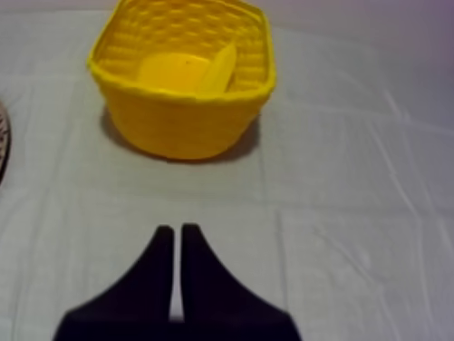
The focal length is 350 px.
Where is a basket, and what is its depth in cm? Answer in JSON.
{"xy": [185, 122], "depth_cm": 31.5}
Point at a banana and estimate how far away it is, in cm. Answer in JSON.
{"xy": [218, 71], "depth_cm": 46.8}
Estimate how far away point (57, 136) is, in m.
0.380
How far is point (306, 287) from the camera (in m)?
0.305
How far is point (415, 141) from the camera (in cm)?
44.8
